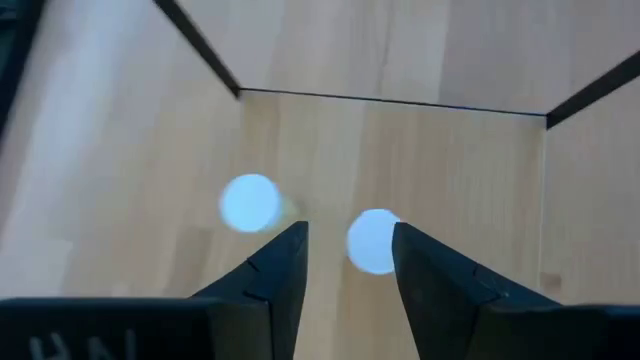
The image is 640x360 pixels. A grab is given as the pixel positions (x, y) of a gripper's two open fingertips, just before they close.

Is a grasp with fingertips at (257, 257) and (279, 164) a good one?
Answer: Yes

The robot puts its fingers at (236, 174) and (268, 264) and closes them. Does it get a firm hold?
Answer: Yes

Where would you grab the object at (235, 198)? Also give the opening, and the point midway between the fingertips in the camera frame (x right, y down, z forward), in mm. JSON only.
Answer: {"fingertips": [[251, 253], [285, 168]], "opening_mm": 51, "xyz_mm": [-30, 15, 181]}

